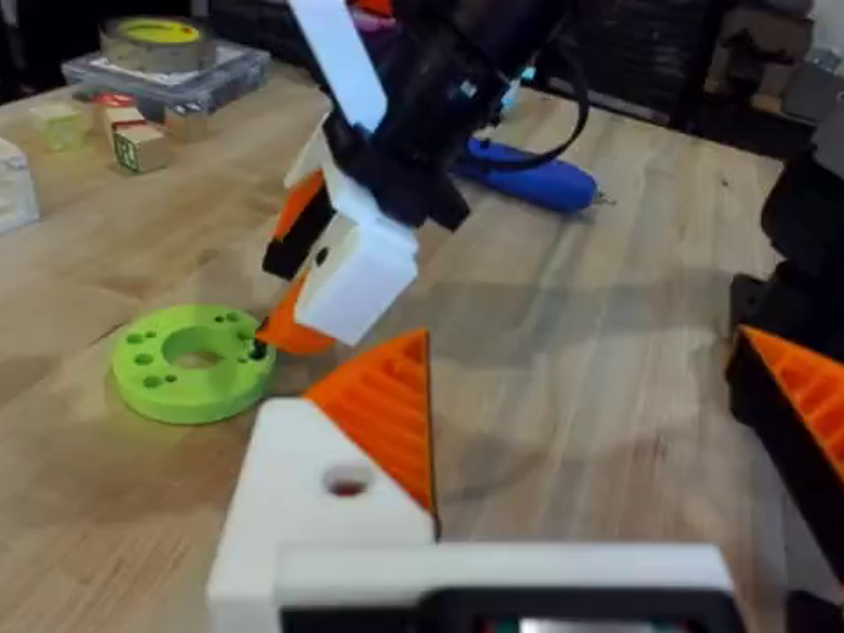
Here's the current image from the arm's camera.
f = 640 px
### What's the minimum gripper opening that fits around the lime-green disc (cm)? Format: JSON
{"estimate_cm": 8.6}

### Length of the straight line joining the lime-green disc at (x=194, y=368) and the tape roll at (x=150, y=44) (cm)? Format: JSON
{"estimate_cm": 42.5}

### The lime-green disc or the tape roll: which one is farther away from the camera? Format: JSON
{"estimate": "tape roll"}

